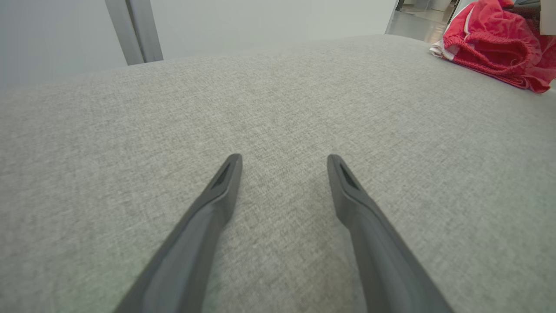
Tell me if the spot at pixel (x=439, y=174) is nearer to the camera than 200 millimetres.
Answer: yes
Does this frame include the garment?
Answer: yes
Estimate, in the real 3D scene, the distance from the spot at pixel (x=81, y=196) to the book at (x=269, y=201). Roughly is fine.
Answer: not visible
camera-to-spot at pixel (x=218, y=141) minus camera-to-spot at pixel (x=256, y=254)? Roughly is fine.
Answer: approximately 40 millimetres
